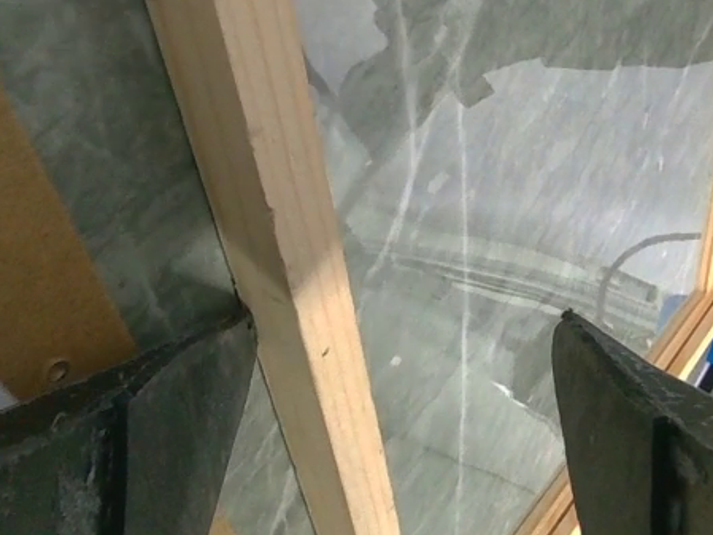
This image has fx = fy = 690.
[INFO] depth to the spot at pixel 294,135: 12.7 centimeters.
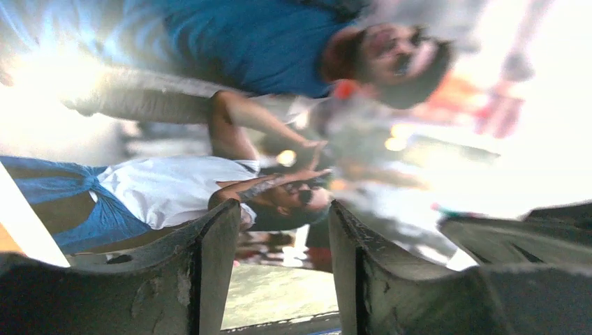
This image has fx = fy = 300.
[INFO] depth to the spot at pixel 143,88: 13.9 centimeters.
